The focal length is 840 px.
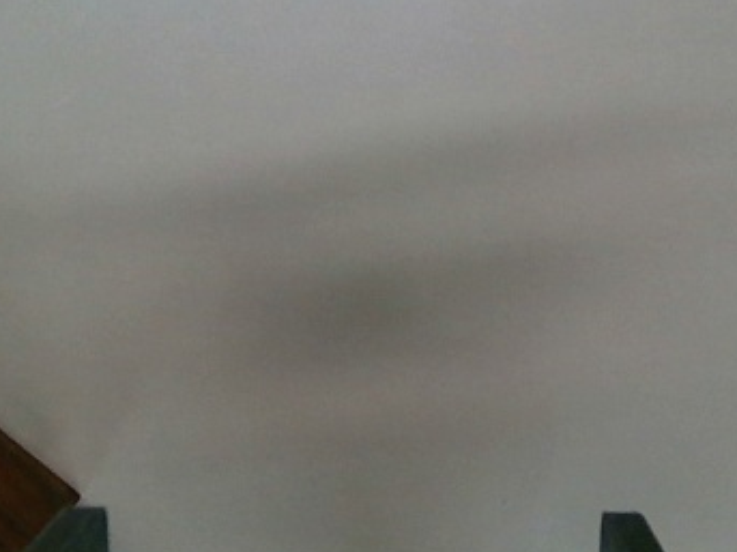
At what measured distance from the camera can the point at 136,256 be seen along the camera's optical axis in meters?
0.559

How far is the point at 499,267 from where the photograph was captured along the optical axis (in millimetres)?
554

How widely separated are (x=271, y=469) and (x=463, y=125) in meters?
0.286

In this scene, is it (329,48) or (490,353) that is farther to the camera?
(490,353)

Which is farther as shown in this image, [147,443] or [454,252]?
[147,443]

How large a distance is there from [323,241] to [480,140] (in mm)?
122

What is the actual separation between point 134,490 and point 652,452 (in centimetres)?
37.9

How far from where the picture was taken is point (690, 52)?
0.495m

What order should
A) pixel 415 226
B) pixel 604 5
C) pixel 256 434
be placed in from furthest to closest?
pixel 256 434 → pixel 415 226 → pixel 604 5

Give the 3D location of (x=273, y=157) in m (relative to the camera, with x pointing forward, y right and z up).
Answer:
(0.528, -0.059, 0.075)

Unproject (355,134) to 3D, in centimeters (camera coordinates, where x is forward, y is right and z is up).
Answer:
(52.1, -0.8, 8.9)

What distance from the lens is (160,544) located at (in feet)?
2.128

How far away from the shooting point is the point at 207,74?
50.8 cm

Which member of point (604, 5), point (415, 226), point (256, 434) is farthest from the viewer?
point (256, 434)

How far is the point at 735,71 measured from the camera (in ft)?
1.637

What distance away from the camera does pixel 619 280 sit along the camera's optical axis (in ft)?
1.821

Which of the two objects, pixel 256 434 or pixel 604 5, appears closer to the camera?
pixel 604 5

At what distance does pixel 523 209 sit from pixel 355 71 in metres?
0.140

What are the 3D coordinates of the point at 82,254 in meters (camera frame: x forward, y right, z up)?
(0.559, -0.188, 0.015)

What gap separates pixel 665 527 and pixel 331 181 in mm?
364

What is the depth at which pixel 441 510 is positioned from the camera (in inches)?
24.74

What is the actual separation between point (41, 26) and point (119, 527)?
14.39 inches

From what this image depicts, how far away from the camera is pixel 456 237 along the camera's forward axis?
54.6cm
